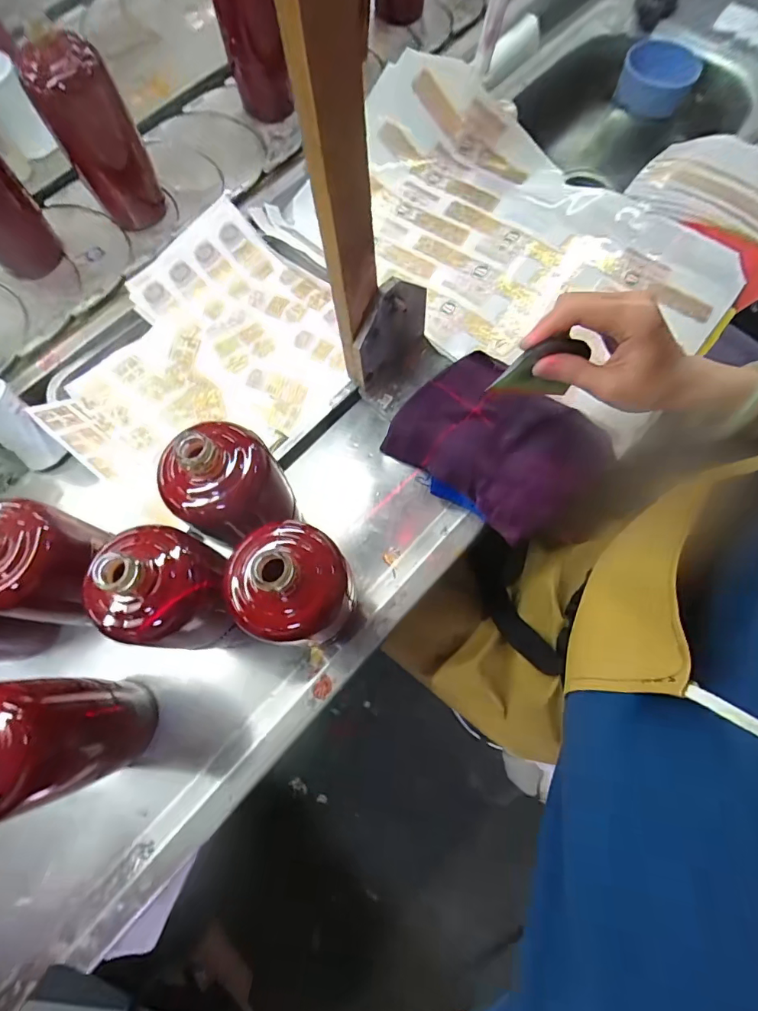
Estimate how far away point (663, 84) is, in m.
0.720
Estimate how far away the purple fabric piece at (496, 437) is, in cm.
47.2
